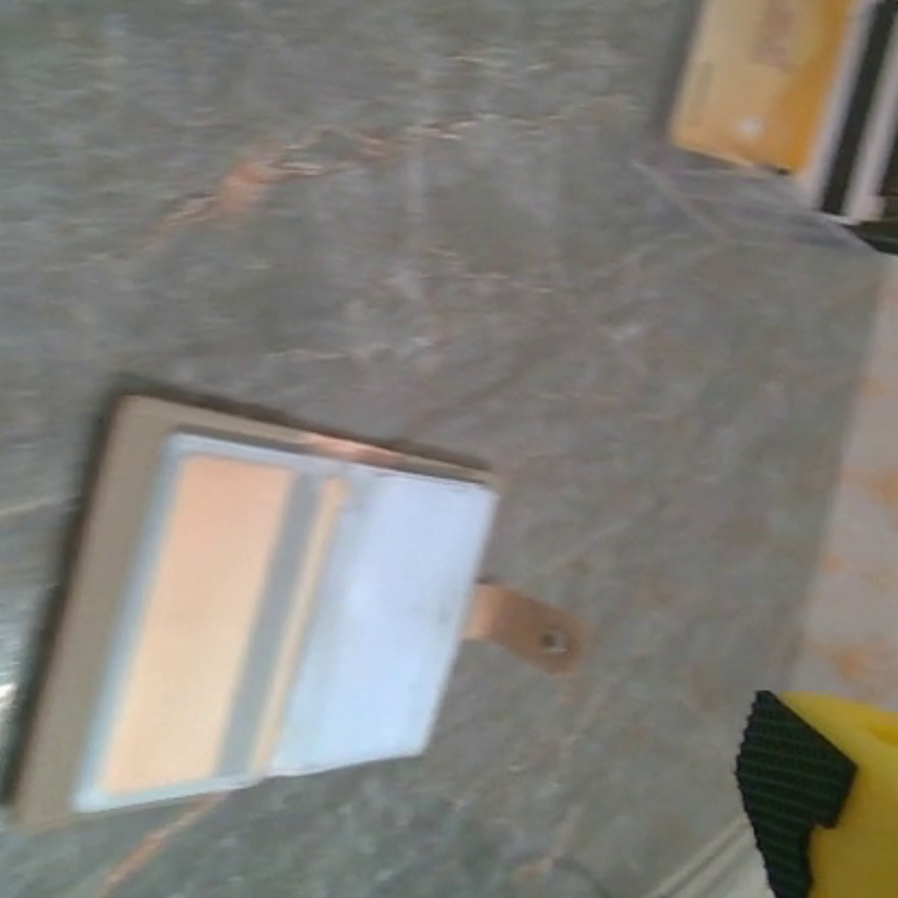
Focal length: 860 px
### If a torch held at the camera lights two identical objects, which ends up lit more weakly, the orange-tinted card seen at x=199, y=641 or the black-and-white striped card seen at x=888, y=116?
The black-and-white striped card.

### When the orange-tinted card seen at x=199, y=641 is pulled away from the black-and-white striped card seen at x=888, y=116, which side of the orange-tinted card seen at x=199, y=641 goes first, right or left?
Left.

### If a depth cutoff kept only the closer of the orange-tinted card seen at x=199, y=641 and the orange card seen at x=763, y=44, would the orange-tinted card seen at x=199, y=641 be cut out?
No.

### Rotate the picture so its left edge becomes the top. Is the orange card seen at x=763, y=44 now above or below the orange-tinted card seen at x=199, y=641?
Below.

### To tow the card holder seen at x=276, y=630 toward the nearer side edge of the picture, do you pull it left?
Yes.

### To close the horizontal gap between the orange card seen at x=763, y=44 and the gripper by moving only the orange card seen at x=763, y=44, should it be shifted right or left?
Left.

